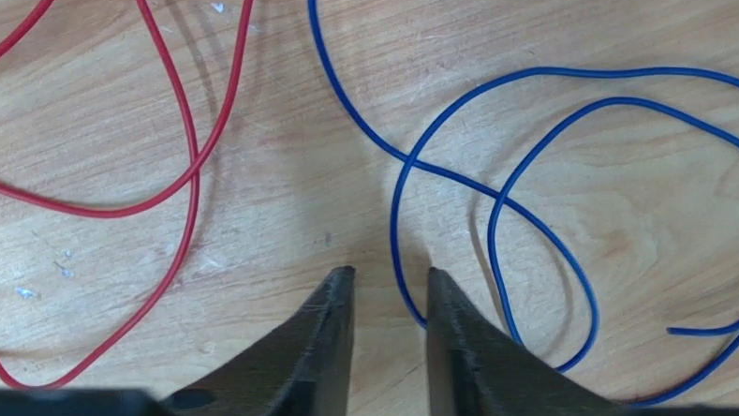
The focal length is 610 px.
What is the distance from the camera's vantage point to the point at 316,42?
14.1cm

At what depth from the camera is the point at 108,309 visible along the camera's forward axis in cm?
15.2

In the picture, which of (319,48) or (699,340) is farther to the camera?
(699,340)

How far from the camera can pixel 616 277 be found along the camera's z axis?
159mm

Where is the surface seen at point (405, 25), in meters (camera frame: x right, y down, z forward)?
(0.008, -0.043, 0.143)

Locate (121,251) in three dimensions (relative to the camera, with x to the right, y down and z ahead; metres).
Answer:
(-0.060, 0.011, 0.149)

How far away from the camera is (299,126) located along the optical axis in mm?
146

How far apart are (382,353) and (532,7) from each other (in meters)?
0.09

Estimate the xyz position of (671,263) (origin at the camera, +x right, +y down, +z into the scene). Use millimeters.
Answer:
(81, 15, 159)

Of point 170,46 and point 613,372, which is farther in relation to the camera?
point 613,372

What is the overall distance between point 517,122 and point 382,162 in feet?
0.11

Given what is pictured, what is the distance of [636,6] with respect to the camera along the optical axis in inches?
5.71

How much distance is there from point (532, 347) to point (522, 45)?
0.08 meters

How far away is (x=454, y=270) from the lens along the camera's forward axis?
0.16 meters

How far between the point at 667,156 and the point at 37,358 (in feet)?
0.55

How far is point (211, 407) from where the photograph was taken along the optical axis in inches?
2.70

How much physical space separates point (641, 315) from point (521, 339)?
3.5 centimetres

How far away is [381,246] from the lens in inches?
6.03

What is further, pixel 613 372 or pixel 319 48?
pixel 613 372

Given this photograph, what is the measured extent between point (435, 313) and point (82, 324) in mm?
88

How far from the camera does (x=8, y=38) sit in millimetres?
136
